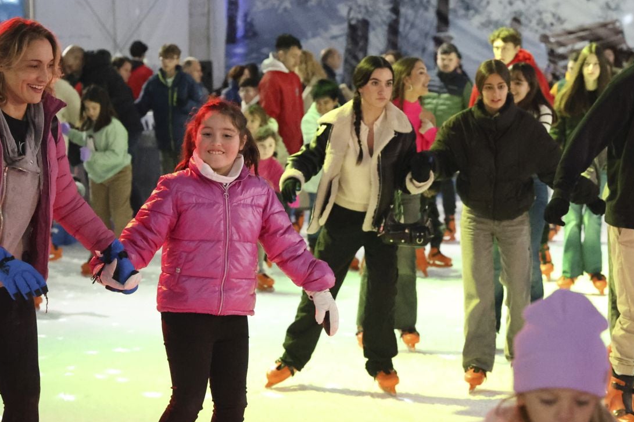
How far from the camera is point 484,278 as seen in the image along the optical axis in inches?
210

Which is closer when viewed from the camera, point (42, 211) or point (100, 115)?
point (42, 211)

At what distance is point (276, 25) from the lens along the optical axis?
59.9ft

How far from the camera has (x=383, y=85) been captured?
520 cm

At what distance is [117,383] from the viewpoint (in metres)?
5.44

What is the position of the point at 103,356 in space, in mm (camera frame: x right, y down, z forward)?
(-1043, 713, 6019)

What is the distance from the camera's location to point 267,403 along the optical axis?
509cm

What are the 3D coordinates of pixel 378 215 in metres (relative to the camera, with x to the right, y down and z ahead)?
(0.26, 0.02, 5.20)

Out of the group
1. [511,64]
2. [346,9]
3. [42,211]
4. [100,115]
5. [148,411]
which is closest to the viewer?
[42,211]

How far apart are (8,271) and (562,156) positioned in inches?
84.9

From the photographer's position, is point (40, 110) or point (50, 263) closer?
point (40, 110)

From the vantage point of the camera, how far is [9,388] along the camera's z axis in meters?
3.40

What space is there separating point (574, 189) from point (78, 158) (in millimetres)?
6158

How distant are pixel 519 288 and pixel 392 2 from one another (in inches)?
514

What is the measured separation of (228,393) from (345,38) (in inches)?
583

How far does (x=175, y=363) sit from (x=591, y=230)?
4646mm

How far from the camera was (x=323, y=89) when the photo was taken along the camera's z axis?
7.83m

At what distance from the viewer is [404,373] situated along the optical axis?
5.67 metres

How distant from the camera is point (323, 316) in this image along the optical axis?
3.78 meters

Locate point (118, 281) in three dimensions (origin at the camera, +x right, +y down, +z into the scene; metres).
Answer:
(-0.54, 0.19, 3.37)

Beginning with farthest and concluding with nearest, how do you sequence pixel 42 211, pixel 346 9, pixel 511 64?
pixel 346 9 → pixel 511 64 → pixel 42 211

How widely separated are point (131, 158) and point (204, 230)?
20.2ft
